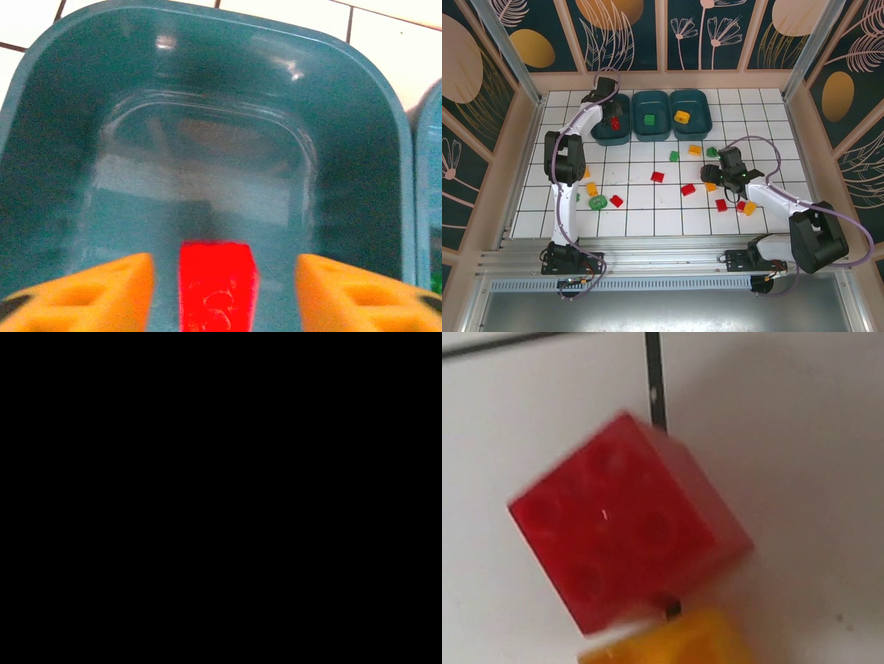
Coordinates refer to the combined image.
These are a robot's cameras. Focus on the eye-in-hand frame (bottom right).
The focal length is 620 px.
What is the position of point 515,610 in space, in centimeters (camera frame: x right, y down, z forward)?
(-3.9, 3.0, 16.6)

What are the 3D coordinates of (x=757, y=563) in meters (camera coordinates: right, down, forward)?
(0.022, 0.016, 0.146)

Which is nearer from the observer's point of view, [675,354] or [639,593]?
[639,593]

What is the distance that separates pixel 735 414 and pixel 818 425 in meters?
0.020

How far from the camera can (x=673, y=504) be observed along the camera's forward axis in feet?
0.383

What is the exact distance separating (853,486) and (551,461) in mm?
78

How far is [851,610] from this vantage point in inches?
5.45

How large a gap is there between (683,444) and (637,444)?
0.038m

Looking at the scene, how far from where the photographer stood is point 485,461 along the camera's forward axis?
17.3 centimetres

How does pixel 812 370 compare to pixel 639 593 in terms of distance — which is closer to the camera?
pixel 639 593

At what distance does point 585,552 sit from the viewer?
0.397 feet

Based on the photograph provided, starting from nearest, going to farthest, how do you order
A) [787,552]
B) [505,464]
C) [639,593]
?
[639,593], [787,552], [505,464]

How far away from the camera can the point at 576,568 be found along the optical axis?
12.1cm

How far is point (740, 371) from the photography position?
15.2 cm

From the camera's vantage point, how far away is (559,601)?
0.533 ft

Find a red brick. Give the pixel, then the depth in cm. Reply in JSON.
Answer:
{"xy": [628, 522], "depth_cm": 11.9}

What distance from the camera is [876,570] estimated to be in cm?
13.7
